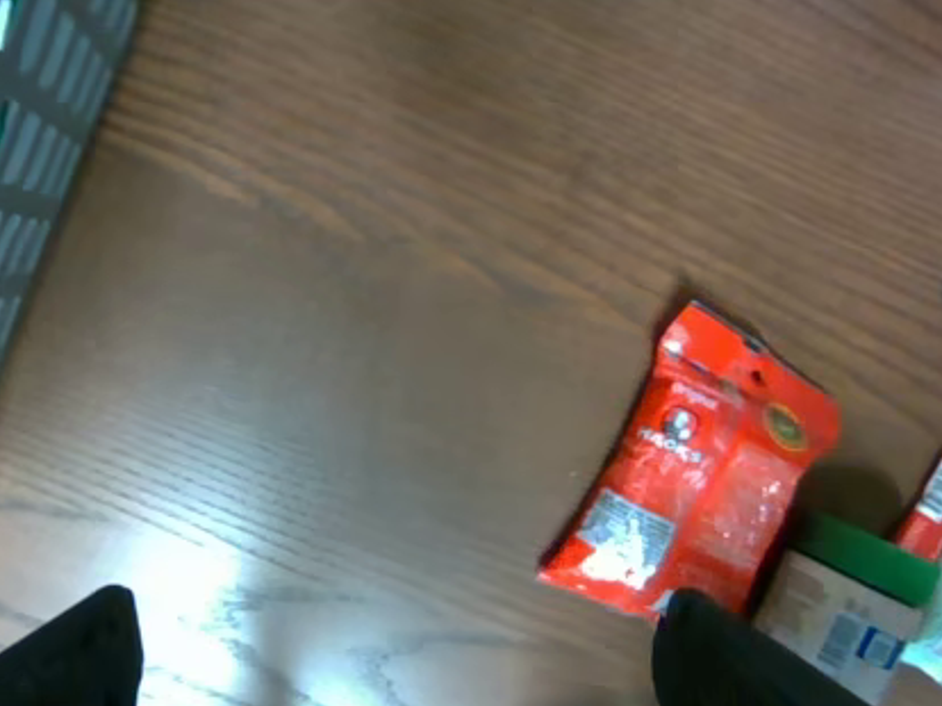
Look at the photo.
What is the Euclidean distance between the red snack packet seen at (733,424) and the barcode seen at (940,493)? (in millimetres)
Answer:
I get 152 millimetres.
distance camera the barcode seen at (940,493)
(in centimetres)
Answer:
It's roughly 42.1 centimetres from the lens.
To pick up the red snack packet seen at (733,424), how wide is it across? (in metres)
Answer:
Maybe 0.093 metres.
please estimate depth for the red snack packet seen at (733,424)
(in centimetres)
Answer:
Depth: 37.9 centimetres.
